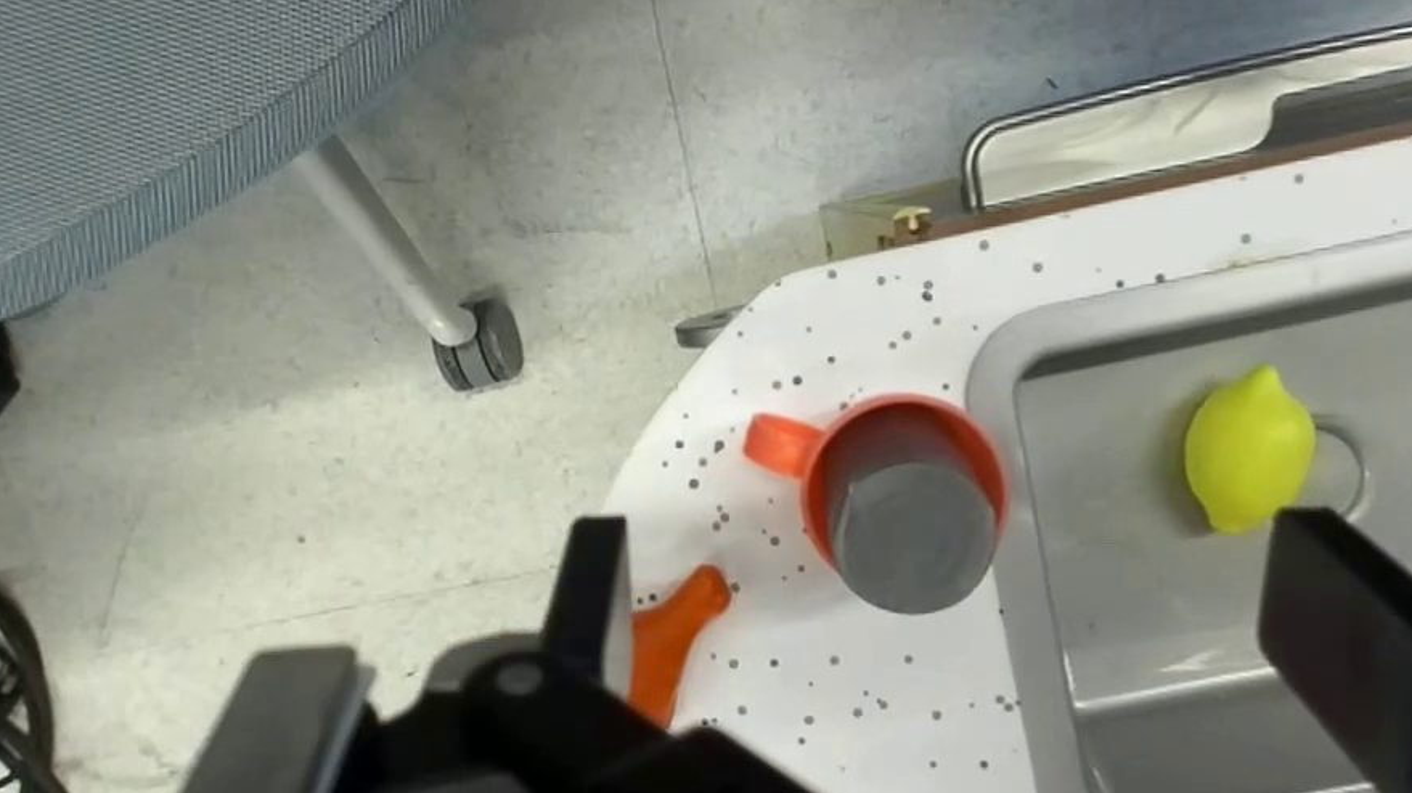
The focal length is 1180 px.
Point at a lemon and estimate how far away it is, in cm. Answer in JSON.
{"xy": [1250, 439], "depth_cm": 39.9}
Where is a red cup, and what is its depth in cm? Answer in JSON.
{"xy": [893, 471], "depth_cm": 29.3}
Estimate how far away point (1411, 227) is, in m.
0.347
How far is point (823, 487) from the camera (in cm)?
32.1
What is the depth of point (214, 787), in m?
0.091
